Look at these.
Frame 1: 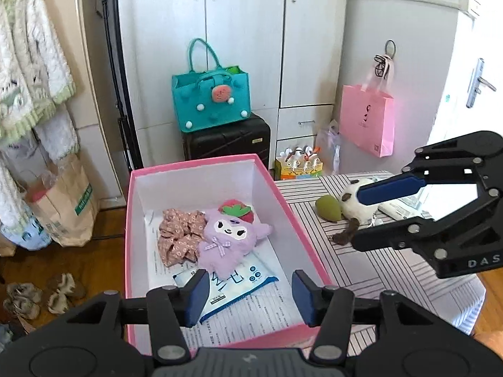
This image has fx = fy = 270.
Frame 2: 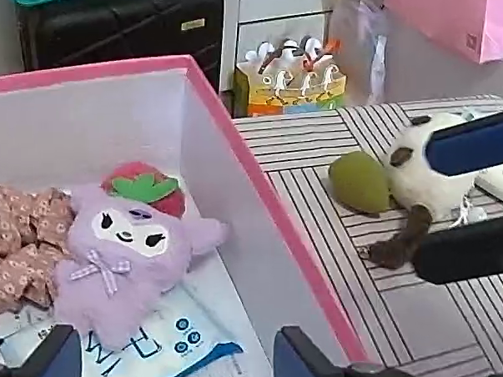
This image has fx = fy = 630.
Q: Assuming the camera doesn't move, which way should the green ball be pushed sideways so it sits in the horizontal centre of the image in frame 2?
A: left
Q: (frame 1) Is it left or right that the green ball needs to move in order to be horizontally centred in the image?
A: left
